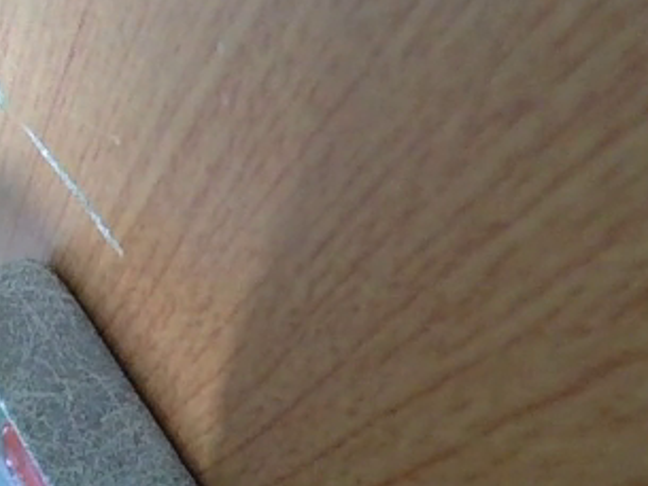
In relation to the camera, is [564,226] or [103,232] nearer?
[564,226]

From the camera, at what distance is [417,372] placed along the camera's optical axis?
0.221 feet

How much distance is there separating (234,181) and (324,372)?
0.063ft

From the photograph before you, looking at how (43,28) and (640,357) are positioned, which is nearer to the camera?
(640,357)

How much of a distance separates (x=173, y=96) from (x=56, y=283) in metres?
0.046

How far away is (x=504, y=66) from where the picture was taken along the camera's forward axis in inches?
2.02

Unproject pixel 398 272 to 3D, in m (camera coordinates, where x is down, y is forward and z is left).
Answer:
(0.002, 0.065, -0.005)

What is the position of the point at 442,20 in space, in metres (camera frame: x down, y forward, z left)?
(-0.014, 0.053, -0.007)

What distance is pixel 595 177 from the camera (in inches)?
1.97

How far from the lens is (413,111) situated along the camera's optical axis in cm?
5.8

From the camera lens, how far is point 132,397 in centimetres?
10.7

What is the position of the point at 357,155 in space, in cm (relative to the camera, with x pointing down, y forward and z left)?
(-0.7, 6.3, -0.2)

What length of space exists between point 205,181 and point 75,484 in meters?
0.044

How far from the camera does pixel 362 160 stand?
6.3 centimetres

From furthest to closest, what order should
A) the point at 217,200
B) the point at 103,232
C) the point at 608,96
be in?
the point at 103,232
the point at 217,200
the point at 608,96

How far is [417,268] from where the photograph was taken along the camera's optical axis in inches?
2.48

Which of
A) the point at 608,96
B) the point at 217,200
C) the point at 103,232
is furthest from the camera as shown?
the point at 103,232

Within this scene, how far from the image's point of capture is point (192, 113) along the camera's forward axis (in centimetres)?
7.7

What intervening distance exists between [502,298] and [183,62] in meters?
0.036

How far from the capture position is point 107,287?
105 mm

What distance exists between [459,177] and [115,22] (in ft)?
0.136

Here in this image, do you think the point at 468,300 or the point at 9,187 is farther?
the point at 9,187

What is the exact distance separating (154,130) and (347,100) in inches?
1.09
